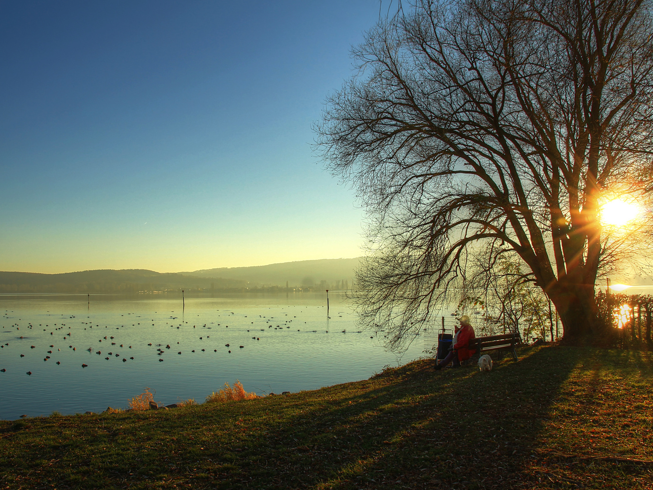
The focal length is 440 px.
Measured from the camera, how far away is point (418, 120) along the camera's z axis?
16.3 m

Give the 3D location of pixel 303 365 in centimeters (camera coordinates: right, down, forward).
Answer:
(-143, 715, 2615)

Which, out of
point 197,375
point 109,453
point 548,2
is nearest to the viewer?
point 109,453

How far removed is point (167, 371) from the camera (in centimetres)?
2448

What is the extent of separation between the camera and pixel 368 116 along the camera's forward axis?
16151 mm

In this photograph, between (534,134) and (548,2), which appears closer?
(548,2)

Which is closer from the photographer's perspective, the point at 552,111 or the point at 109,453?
the point at 109,453

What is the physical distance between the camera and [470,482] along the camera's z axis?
17.4ft

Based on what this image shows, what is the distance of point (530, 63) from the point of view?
11818mm

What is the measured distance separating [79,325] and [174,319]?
14820 millimetres

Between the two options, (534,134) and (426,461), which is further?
(534,134)

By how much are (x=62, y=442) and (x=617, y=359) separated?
14236 mm

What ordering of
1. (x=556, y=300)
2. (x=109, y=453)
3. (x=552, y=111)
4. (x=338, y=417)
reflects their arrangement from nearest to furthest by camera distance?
(x=109, y=453) → (x=338, y=417) → (x=552, y=111) → (x=556, y=300)

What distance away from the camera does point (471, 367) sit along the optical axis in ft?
47.5

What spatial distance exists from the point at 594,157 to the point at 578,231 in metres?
7.28

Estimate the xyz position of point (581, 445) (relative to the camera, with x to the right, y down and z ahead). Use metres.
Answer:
(3.46, 2.74, 6.29)

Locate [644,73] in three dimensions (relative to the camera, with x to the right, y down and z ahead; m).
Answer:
(4.15, -2.25, 6.11)

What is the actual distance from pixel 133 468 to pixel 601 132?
798cm

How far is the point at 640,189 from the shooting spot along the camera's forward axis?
5.81 meters

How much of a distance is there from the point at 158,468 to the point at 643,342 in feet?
53.9

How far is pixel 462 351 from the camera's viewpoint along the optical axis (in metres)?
14.5

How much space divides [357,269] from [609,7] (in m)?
11.4

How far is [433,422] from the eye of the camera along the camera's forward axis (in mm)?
7734
